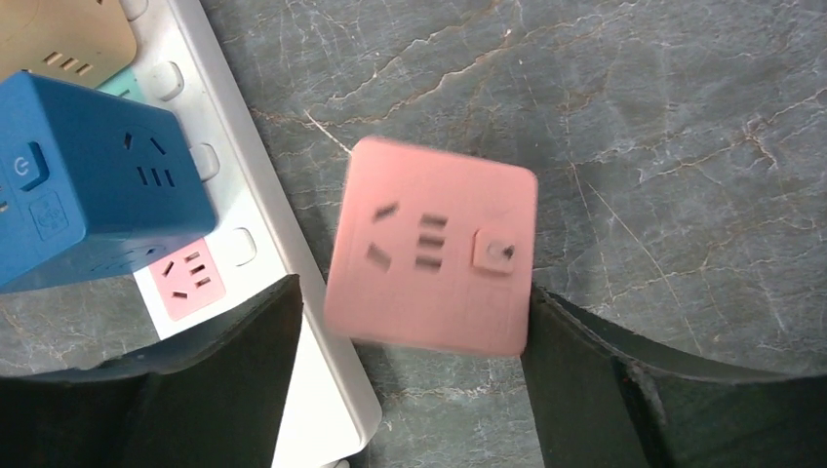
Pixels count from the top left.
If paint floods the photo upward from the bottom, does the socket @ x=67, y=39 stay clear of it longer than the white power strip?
yes

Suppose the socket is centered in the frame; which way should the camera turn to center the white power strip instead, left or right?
right

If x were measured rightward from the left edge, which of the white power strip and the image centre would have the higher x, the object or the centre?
the centre

